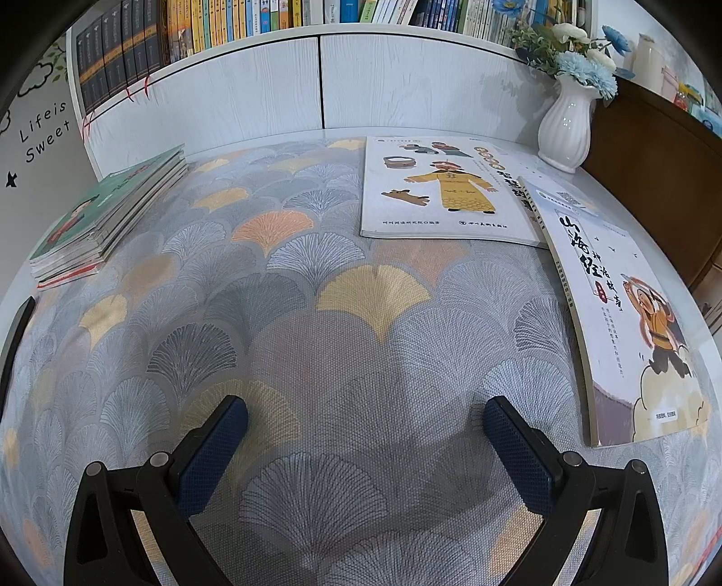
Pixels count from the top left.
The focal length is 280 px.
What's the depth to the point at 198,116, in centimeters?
about 30.5 centimeters

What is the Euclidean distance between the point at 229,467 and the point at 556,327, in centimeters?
about 17.5 centimeters

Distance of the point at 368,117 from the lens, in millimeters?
about 367 millimeters

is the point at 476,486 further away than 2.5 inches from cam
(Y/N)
Y

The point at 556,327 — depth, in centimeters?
about 13.0 centimeters

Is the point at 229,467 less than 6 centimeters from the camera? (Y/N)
N

